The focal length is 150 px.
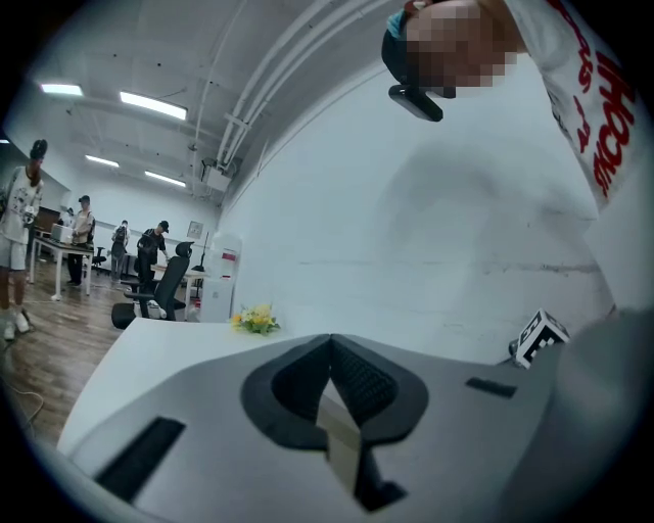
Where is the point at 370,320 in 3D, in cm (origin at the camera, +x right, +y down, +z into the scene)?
(11.5, 16.1, 38.2)

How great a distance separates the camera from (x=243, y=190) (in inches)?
82.33

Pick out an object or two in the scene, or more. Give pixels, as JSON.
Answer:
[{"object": "office", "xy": [112, 205]}]

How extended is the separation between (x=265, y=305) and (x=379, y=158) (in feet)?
2.384

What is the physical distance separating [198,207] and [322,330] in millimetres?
5803

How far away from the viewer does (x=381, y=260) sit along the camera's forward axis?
39.5cm

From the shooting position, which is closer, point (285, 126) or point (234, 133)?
point (285, 126)

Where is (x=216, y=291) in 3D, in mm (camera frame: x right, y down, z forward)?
(-1044, 302, 1252)

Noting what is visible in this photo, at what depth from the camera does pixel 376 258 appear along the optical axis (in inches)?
15.99

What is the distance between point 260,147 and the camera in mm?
2007

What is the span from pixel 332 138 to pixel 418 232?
2.249 ft

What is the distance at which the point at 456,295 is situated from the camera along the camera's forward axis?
0.839ft

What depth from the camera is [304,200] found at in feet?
2.416

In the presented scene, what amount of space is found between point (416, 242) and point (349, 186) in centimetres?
32.5

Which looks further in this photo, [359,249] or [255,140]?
[255,140]

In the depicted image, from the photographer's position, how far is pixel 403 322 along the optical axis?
323mm

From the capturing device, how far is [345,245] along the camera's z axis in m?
0.492

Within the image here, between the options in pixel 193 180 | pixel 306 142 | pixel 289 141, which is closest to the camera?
pixel 306 142
